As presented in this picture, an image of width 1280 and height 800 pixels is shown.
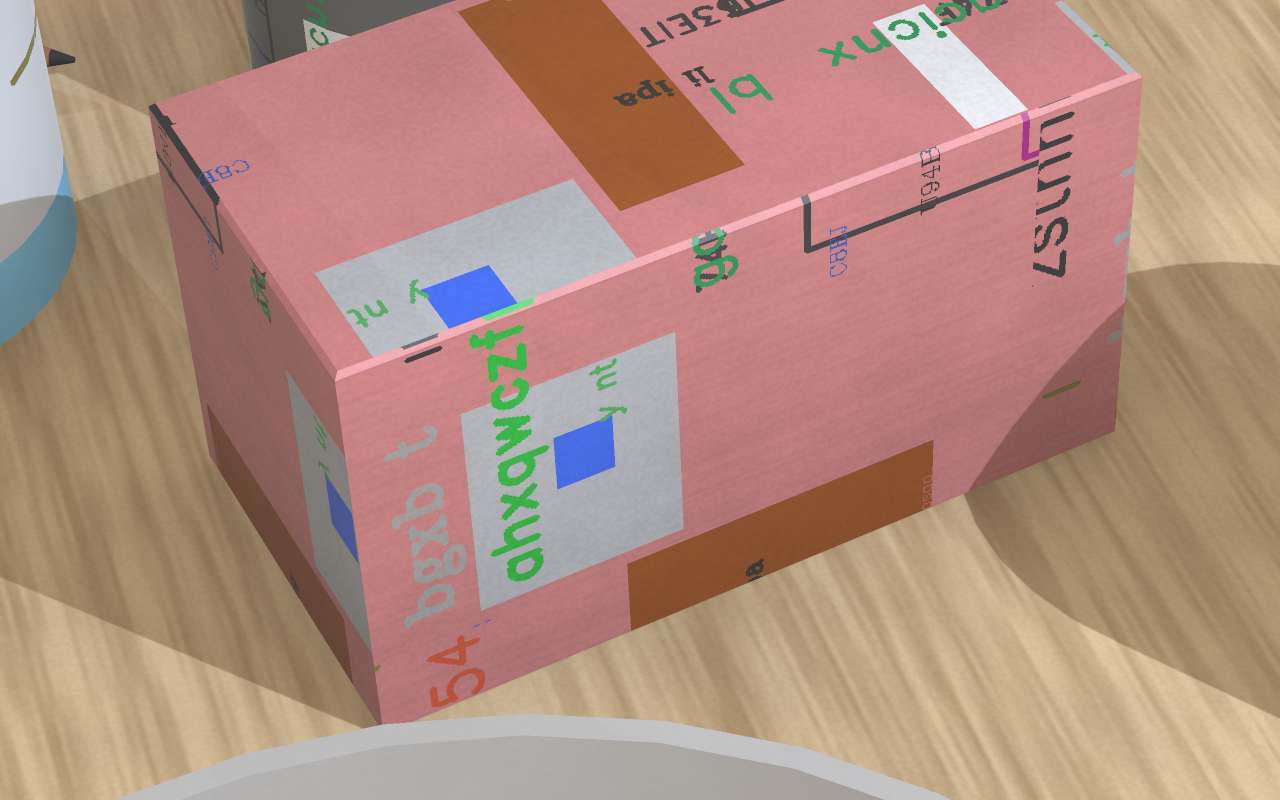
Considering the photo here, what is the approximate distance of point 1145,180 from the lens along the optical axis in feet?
1.844

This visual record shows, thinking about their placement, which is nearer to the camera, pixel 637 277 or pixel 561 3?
pixel 637 277

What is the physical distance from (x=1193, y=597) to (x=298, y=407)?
0.133 metres

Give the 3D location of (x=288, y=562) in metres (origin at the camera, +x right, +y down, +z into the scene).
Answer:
(-0.051, 0.024, 0.498)

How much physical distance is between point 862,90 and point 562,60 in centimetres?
4.2

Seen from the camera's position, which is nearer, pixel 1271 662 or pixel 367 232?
pixel 367 232

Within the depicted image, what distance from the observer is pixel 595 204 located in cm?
45.6

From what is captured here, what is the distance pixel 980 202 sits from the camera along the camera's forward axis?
1.549 feet

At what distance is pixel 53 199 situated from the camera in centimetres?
54.6

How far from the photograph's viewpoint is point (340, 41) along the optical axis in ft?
1.587

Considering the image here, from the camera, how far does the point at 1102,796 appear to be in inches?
18.47

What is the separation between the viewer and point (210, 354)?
1.629 ft

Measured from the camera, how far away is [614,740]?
1.165 feet

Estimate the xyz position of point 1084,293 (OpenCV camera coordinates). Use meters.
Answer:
(0.064, -0.015, 0.495)

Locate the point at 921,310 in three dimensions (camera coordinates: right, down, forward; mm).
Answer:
(39, -13, 480)

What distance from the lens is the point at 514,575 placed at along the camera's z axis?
474 millimetres

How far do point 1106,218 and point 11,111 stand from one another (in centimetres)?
16.7

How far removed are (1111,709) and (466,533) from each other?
0.309 ft

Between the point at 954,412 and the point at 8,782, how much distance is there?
0.474 ft

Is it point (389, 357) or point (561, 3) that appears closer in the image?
point (389, 357)

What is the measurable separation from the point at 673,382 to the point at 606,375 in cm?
1.2
